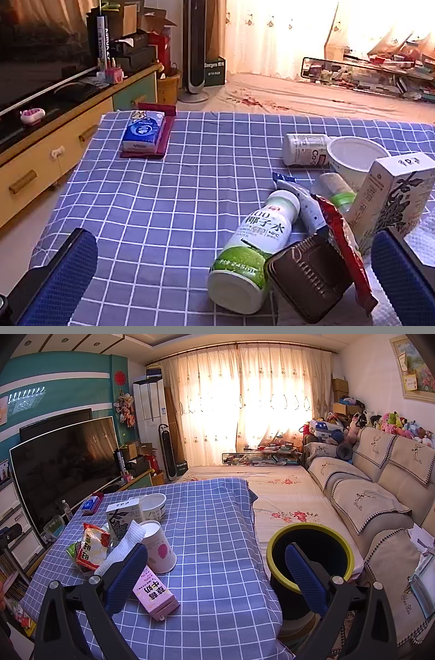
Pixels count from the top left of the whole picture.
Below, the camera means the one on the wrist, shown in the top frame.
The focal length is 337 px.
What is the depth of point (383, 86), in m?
2.469
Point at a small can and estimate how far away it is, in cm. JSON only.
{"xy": [305, 150], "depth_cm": 47.5}
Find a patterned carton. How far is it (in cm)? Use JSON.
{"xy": [392, 199], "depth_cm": 28.5}
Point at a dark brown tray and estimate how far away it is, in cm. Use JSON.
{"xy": [310, 281], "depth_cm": 24.1}
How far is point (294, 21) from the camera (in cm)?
276.4
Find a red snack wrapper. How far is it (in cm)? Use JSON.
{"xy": [343, 251], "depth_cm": 23.8}
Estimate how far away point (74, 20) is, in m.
1.767
